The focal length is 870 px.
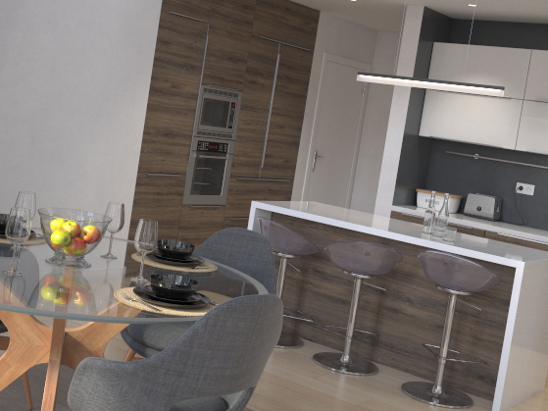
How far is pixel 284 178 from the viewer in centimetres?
835

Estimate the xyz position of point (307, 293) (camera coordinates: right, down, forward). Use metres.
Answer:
(0.22, 0.58, 5.84)

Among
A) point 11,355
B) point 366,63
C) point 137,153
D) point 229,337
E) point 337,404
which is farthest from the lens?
point 366,63

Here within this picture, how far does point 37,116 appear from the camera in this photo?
5712 millimetres

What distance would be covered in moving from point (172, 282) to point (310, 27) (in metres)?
5.70

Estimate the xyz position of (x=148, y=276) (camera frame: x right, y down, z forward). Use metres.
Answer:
(-0.47, 0.26, 3.22)

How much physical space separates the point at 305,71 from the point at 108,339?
5449 millimetres

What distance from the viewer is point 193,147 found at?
7.13 metres

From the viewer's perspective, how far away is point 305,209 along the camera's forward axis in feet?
19.1

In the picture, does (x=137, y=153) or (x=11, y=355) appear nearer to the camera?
(x=11, y=355)

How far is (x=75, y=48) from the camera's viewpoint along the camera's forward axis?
5876 millimetres

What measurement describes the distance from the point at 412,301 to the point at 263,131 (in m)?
2.94

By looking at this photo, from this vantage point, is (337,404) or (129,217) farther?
(129,217)

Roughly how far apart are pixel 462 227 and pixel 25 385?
411 centimetres

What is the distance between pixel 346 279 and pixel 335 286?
0.10m

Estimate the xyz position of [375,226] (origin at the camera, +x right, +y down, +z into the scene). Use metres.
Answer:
(0.63, 0.13, 5.49)

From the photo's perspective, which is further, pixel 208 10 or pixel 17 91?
pixel 208 10

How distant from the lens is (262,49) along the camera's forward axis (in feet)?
25.2

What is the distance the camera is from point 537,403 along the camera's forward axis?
208 inches

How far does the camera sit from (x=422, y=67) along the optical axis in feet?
23.8

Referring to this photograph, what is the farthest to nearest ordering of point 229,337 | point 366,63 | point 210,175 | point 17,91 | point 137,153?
1. point 210,175
2. point 366,63
3. point 137,153
4. point 17,91
5. point 229,337

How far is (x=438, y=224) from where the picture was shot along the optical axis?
5395mm

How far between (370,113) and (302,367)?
15.5 feet
